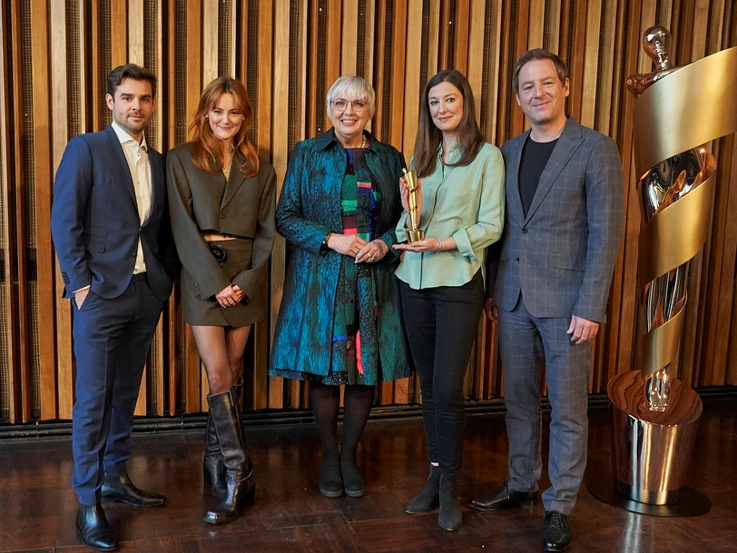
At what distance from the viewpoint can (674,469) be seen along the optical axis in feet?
11.5

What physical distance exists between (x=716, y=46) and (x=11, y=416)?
196 inches

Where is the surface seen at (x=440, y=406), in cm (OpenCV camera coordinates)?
(31, 55, 320)

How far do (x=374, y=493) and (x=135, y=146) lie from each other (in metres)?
1.90

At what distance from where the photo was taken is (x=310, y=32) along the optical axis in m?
4.40

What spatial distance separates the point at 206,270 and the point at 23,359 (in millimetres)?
1609

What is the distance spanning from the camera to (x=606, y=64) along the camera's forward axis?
4.87 m

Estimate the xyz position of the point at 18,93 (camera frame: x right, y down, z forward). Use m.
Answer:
(-1.85, -0.97, 4.09)

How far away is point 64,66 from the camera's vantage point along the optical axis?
161 inches

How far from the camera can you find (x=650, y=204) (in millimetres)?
3522

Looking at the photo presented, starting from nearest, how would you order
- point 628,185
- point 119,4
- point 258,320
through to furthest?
point 258,320 → point 119,4 → point 628,185

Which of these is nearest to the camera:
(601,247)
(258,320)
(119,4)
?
(601,247)

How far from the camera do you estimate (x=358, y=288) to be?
3.41 metres

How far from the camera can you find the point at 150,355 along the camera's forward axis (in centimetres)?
439

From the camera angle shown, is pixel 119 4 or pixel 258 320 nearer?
pixel 258 320

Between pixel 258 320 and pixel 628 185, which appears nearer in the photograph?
pixel 258 320

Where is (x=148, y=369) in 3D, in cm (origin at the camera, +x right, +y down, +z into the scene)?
(-126, 53, 441)

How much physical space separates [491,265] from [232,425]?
1.34 metres

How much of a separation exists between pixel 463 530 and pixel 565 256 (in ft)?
4.05

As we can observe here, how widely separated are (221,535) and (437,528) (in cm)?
90

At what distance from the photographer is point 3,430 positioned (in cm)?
424

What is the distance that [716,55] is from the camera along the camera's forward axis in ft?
10.5

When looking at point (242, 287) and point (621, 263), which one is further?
point (621, 263)
